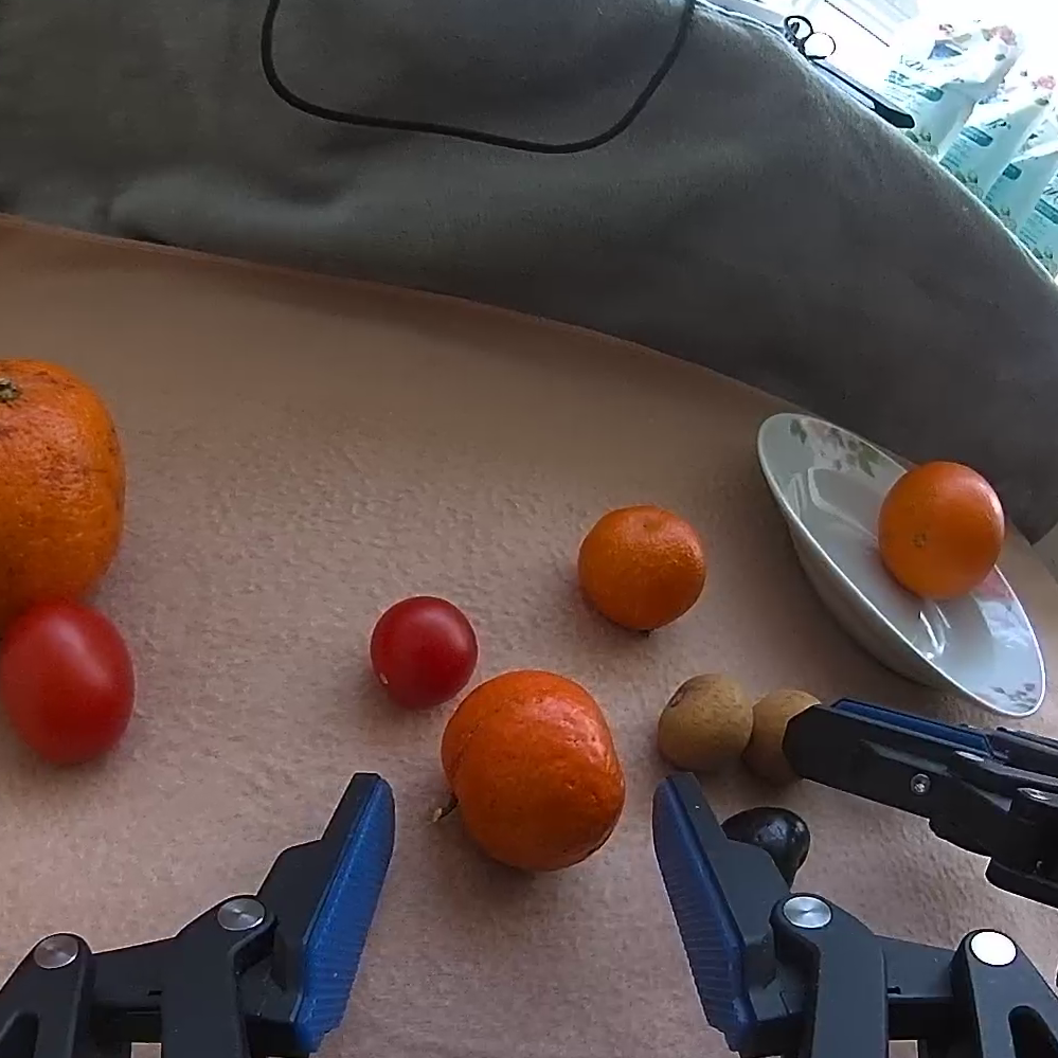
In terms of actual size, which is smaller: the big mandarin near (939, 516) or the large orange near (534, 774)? The large orange
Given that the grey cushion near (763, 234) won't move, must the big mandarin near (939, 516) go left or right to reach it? Left
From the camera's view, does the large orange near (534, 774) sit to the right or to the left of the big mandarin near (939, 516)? Left
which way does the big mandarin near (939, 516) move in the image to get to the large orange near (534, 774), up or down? Down
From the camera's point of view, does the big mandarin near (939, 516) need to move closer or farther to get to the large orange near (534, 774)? Closer
